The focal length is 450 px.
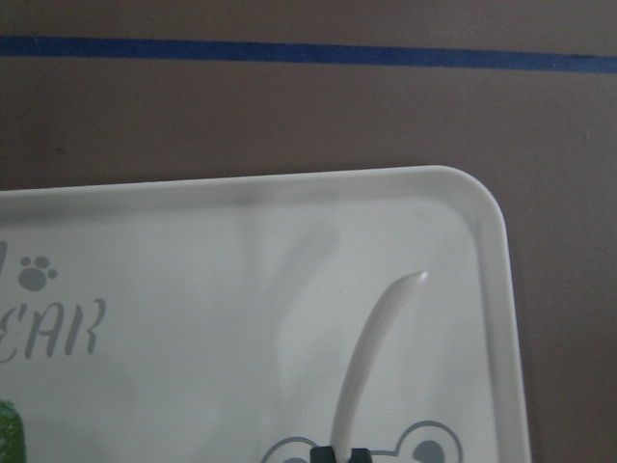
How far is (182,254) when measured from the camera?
204 millimetres

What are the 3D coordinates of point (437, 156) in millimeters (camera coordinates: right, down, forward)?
(64, -39, 224)

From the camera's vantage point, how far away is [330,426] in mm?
201

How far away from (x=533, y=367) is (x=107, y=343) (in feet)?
0.65

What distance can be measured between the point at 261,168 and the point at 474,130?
110 millimetres

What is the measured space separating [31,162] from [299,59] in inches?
5.30

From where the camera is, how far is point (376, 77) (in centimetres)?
22.6

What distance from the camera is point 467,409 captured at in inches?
8.24

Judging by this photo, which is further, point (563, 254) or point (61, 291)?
point (563, 254)

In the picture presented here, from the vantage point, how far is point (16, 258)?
19.7 centimetres

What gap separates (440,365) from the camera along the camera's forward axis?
210 mm

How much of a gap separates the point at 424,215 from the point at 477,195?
2.6 centimetres

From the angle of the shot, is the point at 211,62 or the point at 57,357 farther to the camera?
the point at 211,62

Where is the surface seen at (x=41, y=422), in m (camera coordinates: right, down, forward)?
(-0.113, 0.080, 0.189)

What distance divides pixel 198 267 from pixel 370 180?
9.0 cm

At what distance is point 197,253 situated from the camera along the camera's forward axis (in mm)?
205

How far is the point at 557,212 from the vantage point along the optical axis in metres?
0.23

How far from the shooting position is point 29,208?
0.654ft

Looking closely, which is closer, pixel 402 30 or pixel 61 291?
pixel 61 291

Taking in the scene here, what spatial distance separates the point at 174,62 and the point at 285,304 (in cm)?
12.8

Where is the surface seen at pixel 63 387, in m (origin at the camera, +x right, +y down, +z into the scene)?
(-0.106, 0.066, 0.192)
